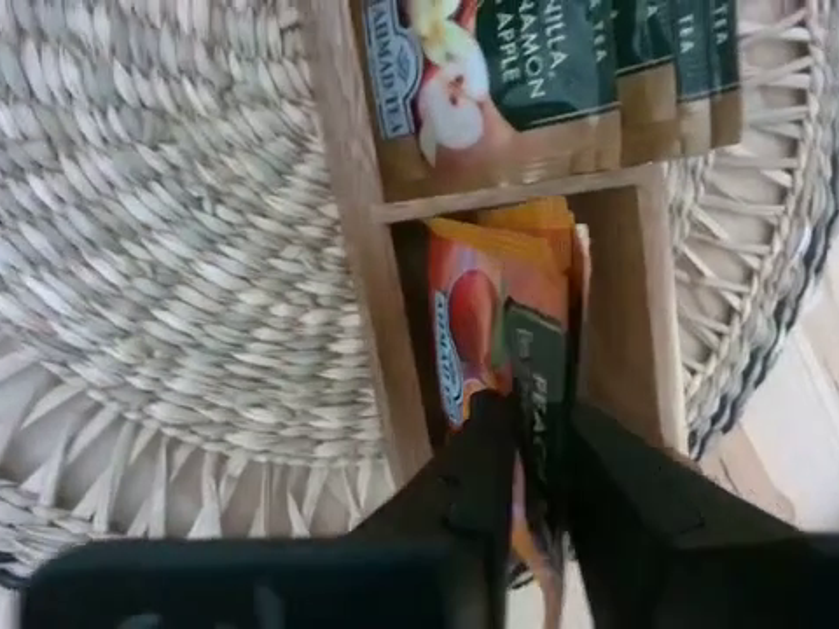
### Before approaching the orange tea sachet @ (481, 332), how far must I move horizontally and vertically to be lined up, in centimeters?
1.0 centimetres left and 1.5 centimetres up.

